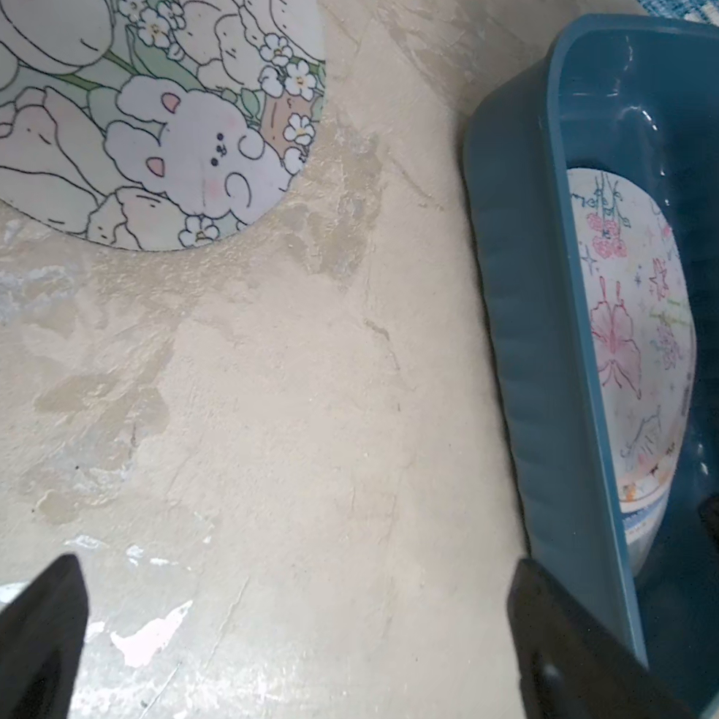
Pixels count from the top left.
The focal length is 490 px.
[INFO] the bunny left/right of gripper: left
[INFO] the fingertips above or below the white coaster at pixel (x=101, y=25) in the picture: below
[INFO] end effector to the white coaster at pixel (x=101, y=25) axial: 15.2 centimeters
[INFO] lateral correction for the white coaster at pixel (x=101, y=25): left
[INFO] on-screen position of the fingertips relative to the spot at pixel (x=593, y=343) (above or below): below
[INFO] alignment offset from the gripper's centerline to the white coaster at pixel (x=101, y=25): 8.1 centimeters to the left; 9.4 centimeters up
